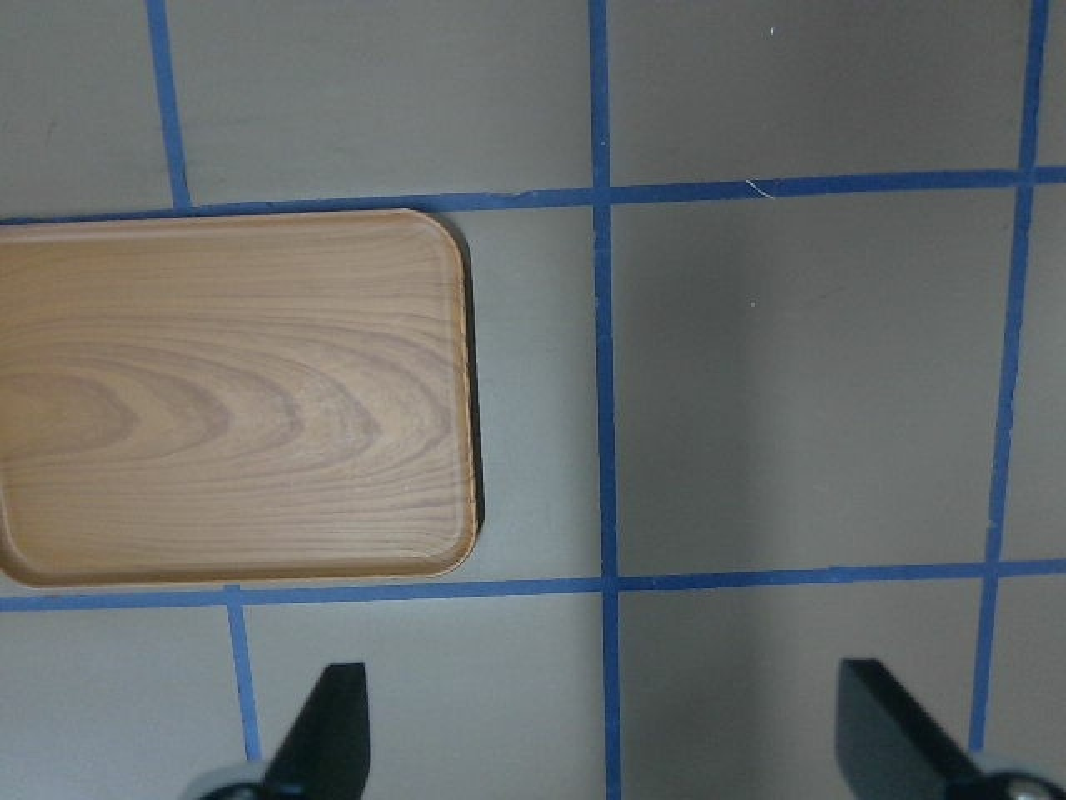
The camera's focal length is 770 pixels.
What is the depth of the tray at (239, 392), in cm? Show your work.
True size ≈ 22.5 cm
Edges: (230, 216), (240, 578)
Apparent size = √((240 − 230)² + (578 − 216)²) = 362 px
Distance from the camera = focal length × true size ÷ apparent size = 770 × 22.5 ÷ 362 = 47.9 cm
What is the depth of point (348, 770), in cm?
13.2
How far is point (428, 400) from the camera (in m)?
0.47
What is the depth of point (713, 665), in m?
0.51
